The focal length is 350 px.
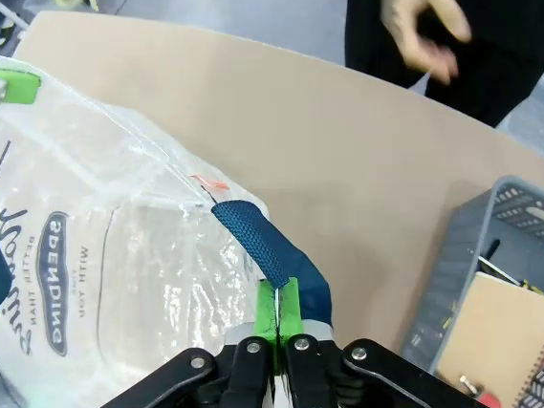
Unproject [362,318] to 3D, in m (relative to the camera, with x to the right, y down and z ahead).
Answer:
(0.094, 0.118, 0.337)

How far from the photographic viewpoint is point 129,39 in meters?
0.48

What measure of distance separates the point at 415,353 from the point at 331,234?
0.484ft

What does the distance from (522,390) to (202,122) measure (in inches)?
18.81

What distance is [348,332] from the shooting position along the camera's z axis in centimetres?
33.8

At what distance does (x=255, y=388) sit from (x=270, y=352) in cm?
2.0

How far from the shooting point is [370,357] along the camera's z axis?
8.8 centimetres

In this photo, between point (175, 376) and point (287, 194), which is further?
point (287, 194)

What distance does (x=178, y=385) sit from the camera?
0.08 m

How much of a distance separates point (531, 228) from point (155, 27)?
0.56m

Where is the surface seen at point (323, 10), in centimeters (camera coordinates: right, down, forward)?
(14.5, -53.8, 85.5)

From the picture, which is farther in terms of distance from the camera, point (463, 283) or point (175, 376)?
point (463, 283)

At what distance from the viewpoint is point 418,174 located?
1.116 ft

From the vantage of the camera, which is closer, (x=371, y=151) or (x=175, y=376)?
(x=175, y=376)

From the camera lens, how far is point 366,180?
13.95 inches

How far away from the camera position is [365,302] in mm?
339

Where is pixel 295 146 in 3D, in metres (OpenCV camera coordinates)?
(0.026, -0.063, 0.380)

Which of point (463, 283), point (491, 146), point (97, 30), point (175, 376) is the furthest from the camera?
point (97, 30)

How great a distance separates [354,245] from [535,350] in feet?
0.74

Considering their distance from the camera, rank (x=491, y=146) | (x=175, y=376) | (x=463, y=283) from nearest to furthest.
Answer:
(x=175, y=376), (x=463, y=283), (x=491, y=146)

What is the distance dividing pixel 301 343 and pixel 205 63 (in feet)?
1.37

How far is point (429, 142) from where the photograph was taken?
0.34 metres

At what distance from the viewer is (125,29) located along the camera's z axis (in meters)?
0.48
